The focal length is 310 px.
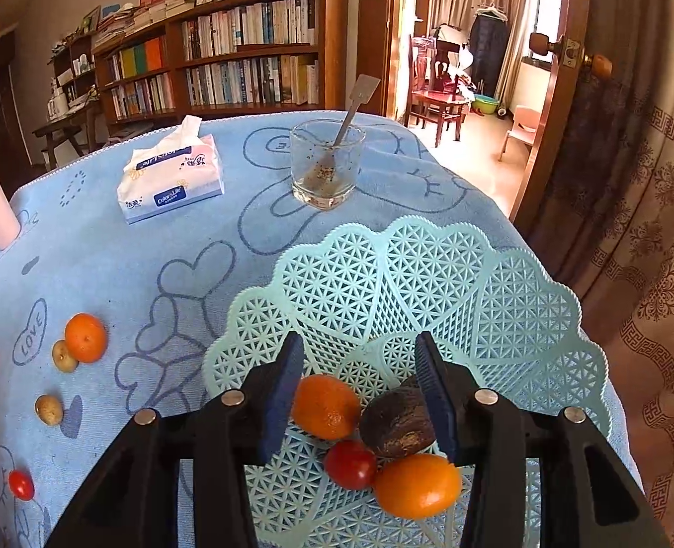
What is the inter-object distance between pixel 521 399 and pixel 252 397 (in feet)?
0.52

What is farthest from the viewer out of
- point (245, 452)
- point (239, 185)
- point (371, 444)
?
point (239, 185)

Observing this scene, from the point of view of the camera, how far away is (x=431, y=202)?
1.001 feet

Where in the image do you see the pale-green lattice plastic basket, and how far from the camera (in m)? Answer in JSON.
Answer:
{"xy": [534, 316], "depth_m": 0.162}

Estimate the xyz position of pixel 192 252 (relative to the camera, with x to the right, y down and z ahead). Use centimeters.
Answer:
(-13.5, -1.9, 26.3)

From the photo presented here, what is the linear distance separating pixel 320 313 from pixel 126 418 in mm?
164

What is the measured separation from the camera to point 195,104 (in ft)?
4.14

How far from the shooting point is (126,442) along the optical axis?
0.183ft

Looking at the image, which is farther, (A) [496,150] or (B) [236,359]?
(A) [496,150]

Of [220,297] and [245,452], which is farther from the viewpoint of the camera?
[220,297]

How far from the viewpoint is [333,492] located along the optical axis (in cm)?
13.5

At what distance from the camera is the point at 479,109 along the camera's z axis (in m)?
3.27

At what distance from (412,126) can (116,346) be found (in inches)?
116.97

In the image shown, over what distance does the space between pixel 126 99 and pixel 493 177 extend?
2.63 meters

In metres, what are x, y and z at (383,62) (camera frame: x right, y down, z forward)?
(0.182, -0.871, 1.037)

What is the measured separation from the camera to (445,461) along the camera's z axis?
4.89 inches

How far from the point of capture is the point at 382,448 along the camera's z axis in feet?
0.42

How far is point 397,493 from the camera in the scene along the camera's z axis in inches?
4.47
